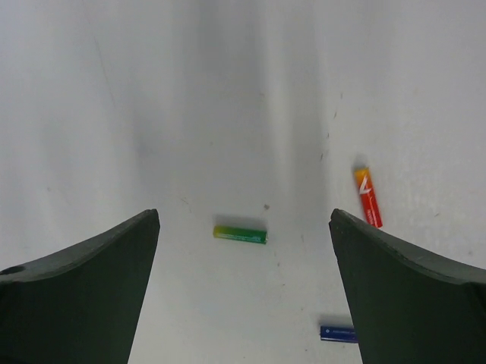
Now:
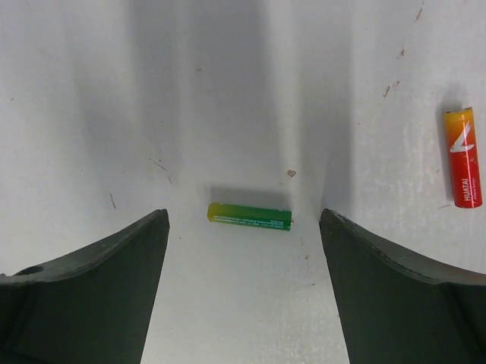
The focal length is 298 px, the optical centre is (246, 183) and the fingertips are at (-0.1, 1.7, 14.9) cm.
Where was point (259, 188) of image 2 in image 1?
[246, 216]
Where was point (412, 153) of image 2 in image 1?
[339, 194]
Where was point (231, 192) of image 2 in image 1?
[228, 219]
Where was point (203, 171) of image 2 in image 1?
[212, 205]
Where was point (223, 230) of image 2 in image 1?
[222, 243]
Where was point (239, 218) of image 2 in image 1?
[233, 235]
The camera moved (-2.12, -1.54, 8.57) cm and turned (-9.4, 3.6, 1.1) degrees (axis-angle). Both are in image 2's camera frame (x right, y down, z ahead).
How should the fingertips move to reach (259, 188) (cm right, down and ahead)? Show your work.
Same point in image 1: (246, 216)
Lens distortion: small
Corrected for the turn = (246, 216) rotated by (9.4, -3.6, -1.1) degrees = (227, 167)
Parallax in x = 227 - 259 = -32 px
Pixels from centre = 227 - 246 = -19 px
Depth = (focal length * move right - pixels from centre * move ahead) / parallax = (298 * (-2.12) - (-19) * 8.57) / (-32) = (-631.76 - (-162.83)) / (-32) = -468.93 / (-32) = 14.7 cm
Right of the camera = (x - centre x) * depth / focal length = (259 - 246) * 14.7 / 298 = 0.6 cm
Down from the camera = (y - centre y) * depth / focal length = (188 - 183) * 14.7 / 298 = 0.2 cm
Offset = (right, down, depth) - fingertips = (0.6, 0.2, 14.7) - (-0.1, 1.7, 14.9) = (0.7, -1.5, -0.2) cm
If I closed now, would that point be between the fingertips? maybe
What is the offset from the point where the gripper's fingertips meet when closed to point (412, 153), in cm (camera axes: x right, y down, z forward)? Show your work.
Same point in image 1: (339, 194)
Lens distortion: small
Corrected for the turn = (339, 194) rotated by (9.4, -3.6, -1.1) degrees = (319, 144)
Parallax in x = 319 - 412 = -93 px
Pixels from centre = 319 - 246 = 73 px
Depth = (focal length * move right - pixels from centre * move ahead) / parallax = (298 * (-2.12) - 73 * 8.57) / (-93) = (-631.76 - 625.61) / (-93) = -1257.37 / (-93) = 13.5 cm
Right of the camera = (x - centre x) * depth / focal length = (412 - 246) * 13.5 / 298 = 7.5 cm
Down from the camera = (y - centre y) * depth / focal length = (153 - 183) * 13.5 / 298 = -1.4 cm
Offset = (right, down, depth) - fingertips = (7.5, -1.4, 13.5) - (-0.1, 1.7, 14.9) = (7.6, -3.1, -1.4) cm
If I closed now, would that point be between the fingertips? no
